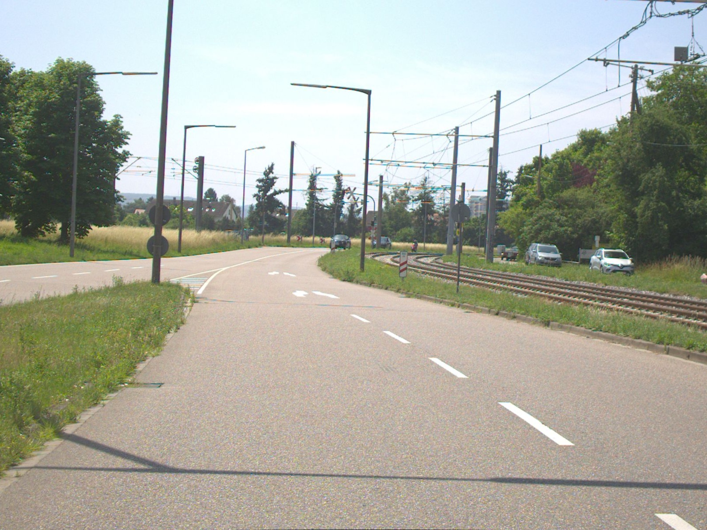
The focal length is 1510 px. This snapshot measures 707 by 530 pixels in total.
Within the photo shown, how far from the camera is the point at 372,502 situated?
28.9ft

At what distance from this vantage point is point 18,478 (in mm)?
9474

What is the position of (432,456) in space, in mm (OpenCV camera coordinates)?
(564, 1353, 10765)

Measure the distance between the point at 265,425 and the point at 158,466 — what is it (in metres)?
2.45

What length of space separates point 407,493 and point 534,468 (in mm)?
1447

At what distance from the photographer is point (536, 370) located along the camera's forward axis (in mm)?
18633

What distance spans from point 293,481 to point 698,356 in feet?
42.5

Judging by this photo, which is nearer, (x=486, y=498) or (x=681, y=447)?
(x=486, y=498)

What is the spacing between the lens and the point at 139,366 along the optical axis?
17.0 m

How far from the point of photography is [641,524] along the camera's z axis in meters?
8.24

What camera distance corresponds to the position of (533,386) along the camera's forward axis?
16482 mm

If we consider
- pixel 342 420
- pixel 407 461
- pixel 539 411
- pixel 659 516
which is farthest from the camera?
pixel 539 411

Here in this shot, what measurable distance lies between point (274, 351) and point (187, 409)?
22.9ft

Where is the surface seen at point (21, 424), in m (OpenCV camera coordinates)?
(-2.30, 1.10, 10.52)

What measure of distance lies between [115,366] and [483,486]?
24.9 feet

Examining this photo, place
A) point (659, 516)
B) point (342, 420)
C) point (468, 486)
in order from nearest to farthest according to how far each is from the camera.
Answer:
point (659, 516) < point (468, 486) < point (342, 420)

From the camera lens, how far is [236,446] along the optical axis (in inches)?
435

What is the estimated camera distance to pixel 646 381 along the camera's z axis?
17333 mm

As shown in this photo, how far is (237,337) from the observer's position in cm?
2343

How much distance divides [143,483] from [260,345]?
1235cm

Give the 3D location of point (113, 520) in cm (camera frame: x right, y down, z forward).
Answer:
(-130, 137, 818)

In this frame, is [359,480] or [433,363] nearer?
[359,480]
